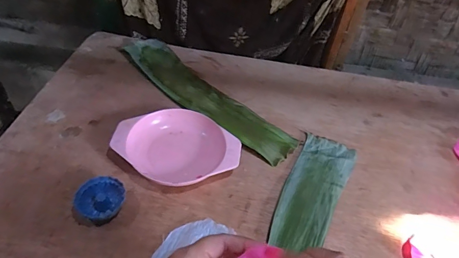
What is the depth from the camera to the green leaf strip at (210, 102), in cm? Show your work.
Edge pixels: (128, 43), (286, 158)
True span across the line of sight ≈ 35.8 cm
Span in the image = √((286 − 128)² + (158 − 43)²) = 195 px
Focal length ≈ 340 px
Depth = focal length × true span ÷ span in the image = 340 × 35.8 ÷ 195 = 62.4 cm
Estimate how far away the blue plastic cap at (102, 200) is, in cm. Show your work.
Edge pixels: (73, 200), (124, 200)
True span across the line of sight ≈ 6.8 cm
Span in the image = 124 − 73 = 51 px
Depth = focal length × true span ÷ span in the image = 340 × 6.8 ÷ 51 = 45.3 cm
